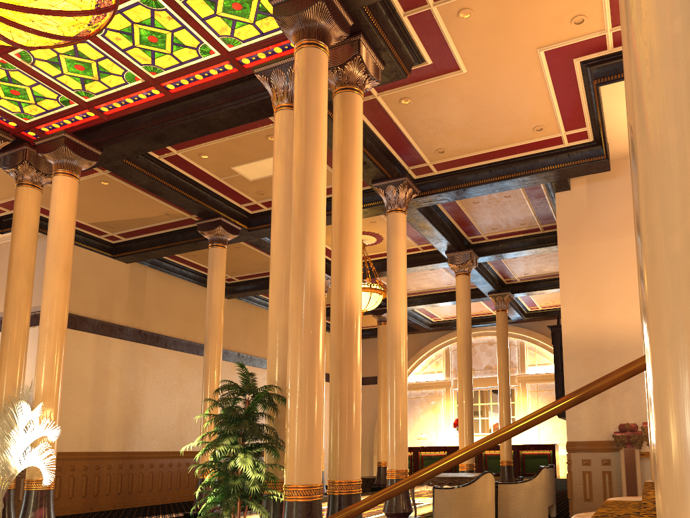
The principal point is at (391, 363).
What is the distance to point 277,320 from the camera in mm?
6697

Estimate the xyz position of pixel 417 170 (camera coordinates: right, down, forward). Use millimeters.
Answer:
(424, -3466, 10522)

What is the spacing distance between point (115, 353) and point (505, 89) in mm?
10538

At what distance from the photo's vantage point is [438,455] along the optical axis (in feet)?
64.3

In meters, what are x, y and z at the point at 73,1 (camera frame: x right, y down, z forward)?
(-3.32, -3.72, 6.02)

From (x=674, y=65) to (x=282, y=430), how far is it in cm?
610

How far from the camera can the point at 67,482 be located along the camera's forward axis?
41.2 ft

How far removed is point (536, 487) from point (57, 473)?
9812mm

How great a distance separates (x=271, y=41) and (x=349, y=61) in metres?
1.18

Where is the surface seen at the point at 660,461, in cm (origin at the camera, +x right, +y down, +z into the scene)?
(34, 12, 74)

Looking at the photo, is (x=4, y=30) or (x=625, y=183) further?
(x=625, y=183)

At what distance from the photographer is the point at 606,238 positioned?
10369mm

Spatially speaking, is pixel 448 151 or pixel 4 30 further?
pixel 448 151

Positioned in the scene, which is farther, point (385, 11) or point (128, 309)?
point (128, 309)

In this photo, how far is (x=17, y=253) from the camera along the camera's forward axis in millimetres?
8815

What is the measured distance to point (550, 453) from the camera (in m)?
18.2

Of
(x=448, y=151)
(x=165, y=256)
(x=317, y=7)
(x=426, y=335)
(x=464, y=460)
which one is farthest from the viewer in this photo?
(x=426, y=335)

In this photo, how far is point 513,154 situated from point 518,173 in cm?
35

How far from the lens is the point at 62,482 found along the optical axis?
40.8 feet

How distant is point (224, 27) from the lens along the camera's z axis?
691 centimetres

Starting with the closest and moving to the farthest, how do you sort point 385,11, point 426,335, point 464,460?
point 464,460 → point 385,11 → point 426,335

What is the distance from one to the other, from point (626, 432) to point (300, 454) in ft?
20.1

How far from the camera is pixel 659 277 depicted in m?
0.74
